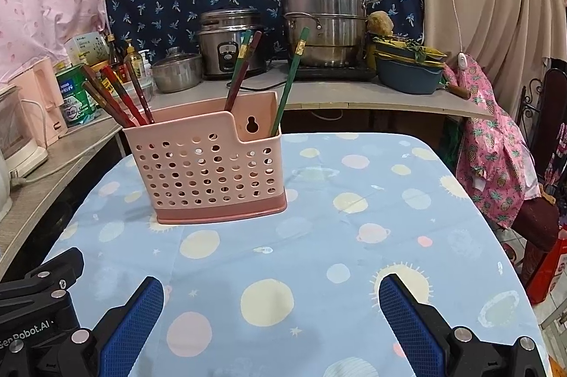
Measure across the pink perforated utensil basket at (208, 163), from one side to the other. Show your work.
Actual span ≈ 15.8 cm
Edge pixels: (198, 101), (216, 221)
Span in the image = √((216 − 198)² + (221 − 101)²) = 121 px
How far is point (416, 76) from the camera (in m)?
0.62
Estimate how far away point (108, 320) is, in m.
0.07
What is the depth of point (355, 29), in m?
0.66
